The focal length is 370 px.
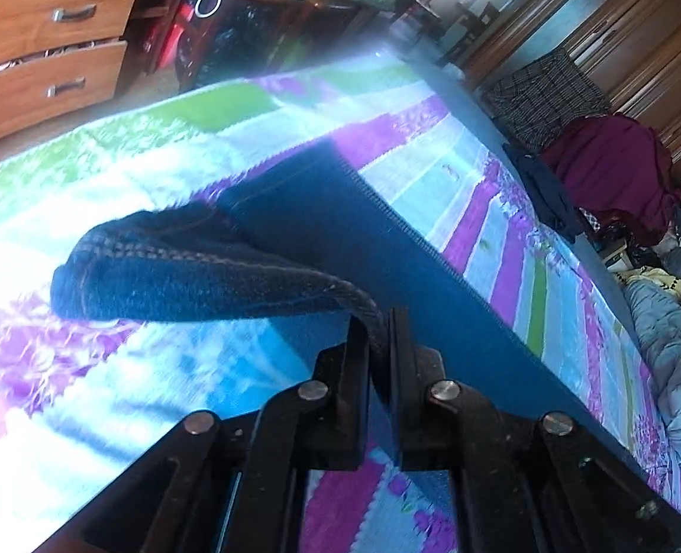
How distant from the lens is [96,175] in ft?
0.688

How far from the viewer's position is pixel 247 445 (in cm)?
7.0

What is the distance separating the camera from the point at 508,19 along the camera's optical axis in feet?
4.123

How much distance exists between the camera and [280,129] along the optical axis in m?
0.354

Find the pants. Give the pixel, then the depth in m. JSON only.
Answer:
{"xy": [275, 235], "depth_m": 0.284}

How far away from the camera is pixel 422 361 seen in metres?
0.090

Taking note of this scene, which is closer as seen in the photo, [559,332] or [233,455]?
[233,455]

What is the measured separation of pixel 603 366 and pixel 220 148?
0.761 meters

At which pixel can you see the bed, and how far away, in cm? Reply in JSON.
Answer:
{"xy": [86, 187], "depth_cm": 20.1}

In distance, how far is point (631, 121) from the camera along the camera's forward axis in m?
1.070

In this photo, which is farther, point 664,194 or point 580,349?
point 664,194

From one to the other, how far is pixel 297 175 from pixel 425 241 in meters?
0.165

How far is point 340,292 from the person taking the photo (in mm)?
114

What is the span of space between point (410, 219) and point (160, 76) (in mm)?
994

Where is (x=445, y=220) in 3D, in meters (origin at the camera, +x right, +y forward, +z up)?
(0.138, 0.465, 0.073)

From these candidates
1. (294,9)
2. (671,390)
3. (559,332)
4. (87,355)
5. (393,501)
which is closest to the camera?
(87,355)

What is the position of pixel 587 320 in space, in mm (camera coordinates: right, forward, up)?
(517, 646, -107)

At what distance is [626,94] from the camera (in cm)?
120.0

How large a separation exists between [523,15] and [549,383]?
1.640 m
